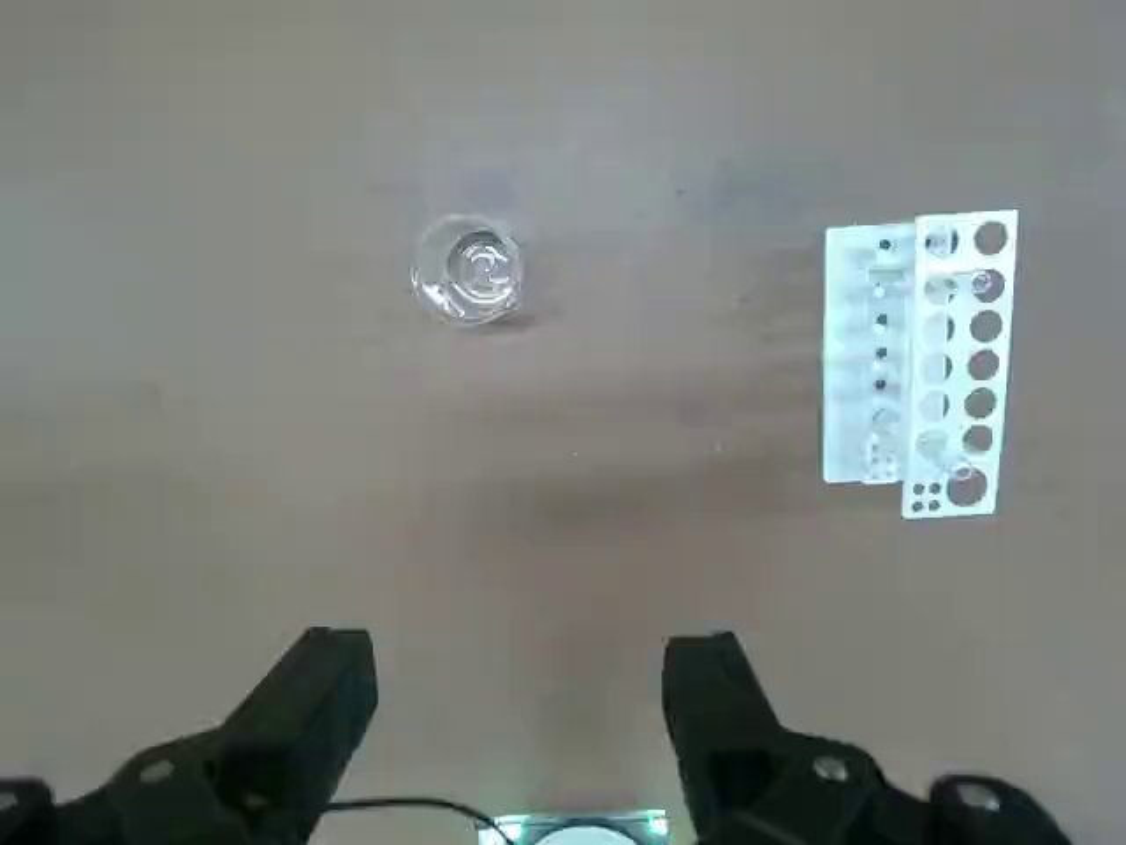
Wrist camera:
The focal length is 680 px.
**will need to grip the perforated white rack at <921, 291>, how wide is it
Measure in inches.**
~5.4 inches

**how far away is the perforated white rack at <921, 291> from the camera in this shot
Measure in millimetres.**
~475 millimetres

